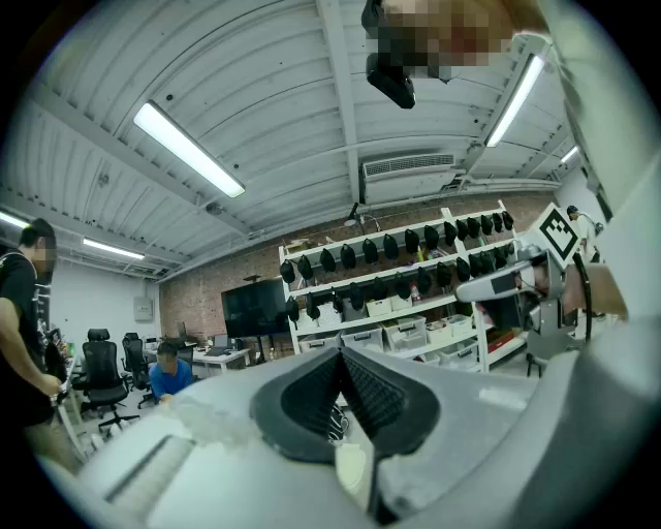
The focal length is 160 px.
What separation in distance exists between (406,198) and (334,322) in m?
1.98

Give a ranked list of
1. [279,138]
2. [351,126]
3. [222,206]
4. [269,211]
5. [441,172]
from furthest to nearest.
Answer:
[269,211] > [222,206] > [441,172] > [279,138] > [351,126]

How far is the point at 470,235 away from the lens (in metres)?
1.36

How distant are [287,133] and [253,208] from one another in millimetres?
1304

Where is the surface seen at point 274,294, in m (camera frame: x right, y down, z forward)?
(-0.728, 0.339, 1.811)

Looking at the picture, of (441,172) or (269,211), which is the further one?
(269,211)

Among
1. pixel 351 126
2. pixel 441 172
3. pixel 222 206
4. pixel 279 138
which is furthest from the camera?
pixel 222 206

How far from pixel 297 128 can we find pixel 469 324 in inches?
96.87

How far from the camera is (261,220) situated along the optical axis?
251.5 cm

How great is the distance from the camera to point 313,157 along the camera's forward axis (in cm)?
130.8

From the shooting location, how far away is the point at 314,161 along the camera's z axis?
5.220ft

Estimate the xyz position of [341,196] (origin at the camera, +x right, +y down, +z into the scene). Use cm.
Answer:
(11.4, -111.4, 233.6)

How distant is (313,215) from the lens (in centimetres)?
227.2

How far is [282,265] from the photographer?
1605 mm

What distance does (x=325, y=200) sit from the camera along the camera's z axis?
2.37 metres

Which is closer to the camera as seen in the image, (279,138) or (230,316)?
(279,138)

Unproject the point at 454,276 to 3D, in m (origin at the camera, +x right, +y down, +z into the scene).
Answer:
(1.542, 0.117, 1.703)

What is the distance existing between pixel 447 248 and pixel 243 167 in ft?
8.73

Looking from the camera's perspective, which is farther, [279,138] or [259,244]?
[259,244]

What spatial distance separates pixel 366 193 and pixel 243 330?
2.45m

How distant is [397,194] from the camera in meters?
1.99

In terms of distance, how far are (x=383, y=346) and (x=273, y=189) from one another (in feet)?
7.60

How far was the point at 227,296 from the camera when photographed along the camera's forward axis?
1.97 metres
